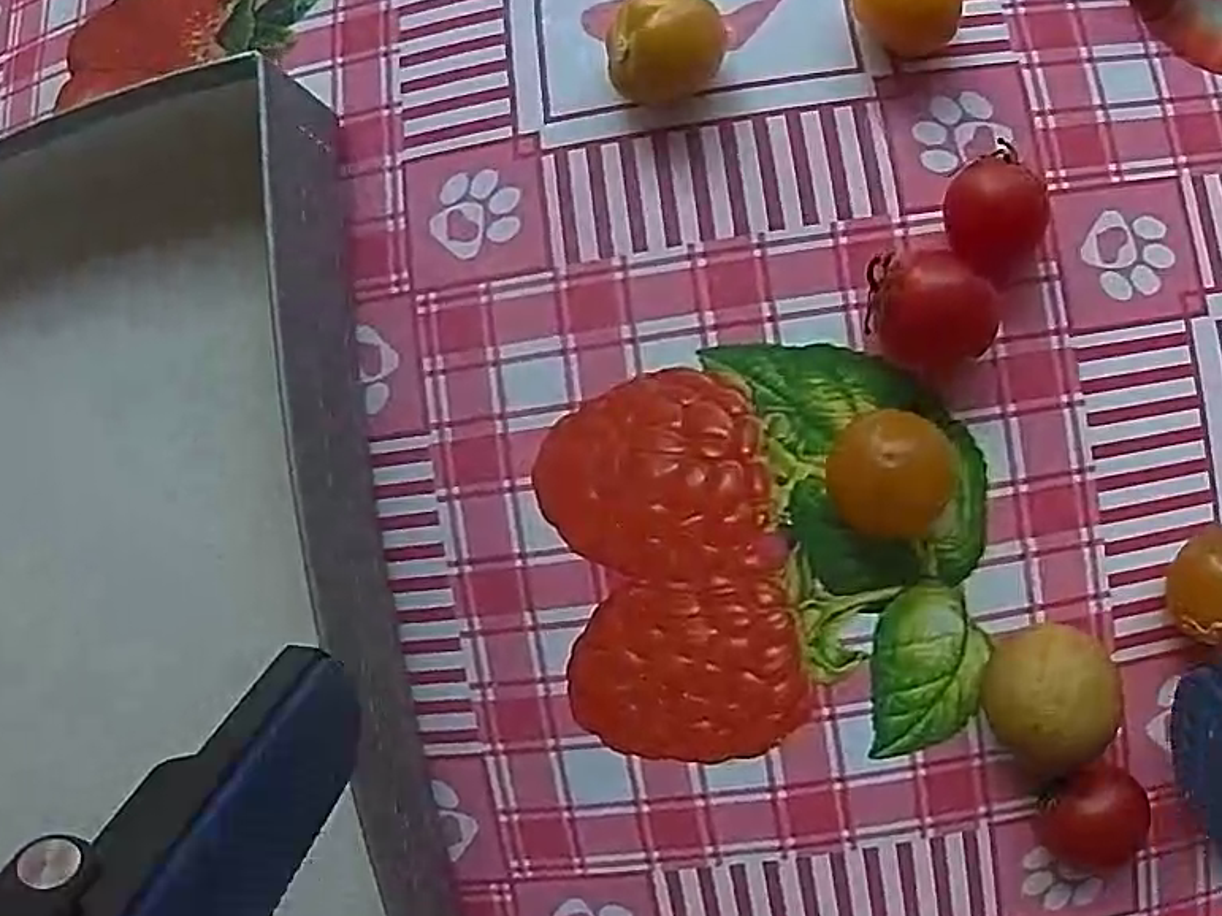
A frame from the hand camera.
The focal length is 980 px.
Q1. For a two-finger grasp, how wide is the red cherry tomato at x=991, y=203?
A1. I'd say 21 mm.

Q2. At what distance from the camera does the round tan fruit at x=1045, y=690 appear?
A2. Around 157 mm.

